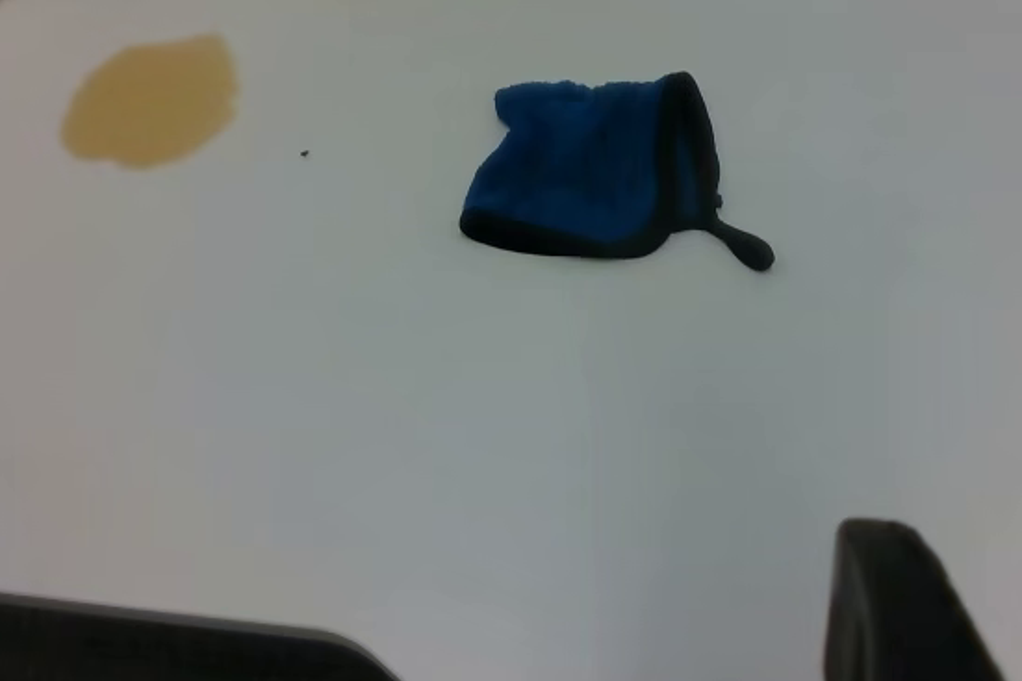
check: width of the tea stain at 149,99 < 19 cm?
Yes
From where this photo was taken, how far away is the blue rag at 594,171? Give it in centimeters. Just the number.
58.0
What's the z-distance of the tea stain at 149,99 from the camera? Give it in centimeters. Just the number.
61.3
